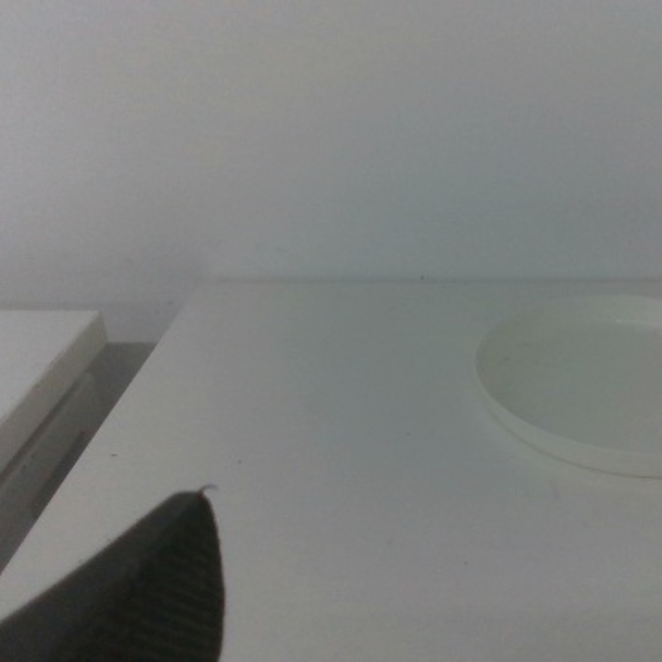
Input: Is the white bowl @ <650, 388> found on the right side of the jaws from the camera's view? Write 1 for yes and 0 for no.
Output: 1
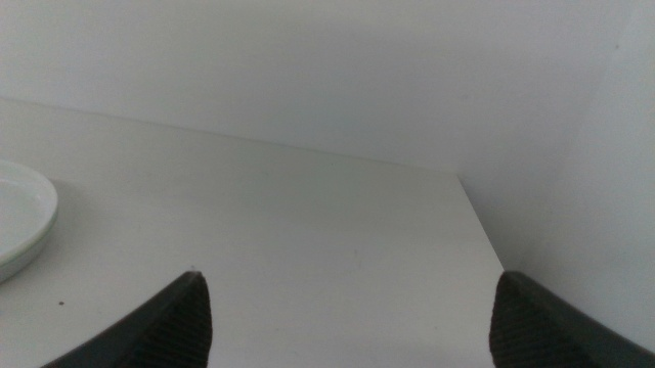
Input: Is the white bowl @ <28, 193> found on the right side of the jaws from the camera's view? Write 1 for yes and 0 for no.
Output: 0
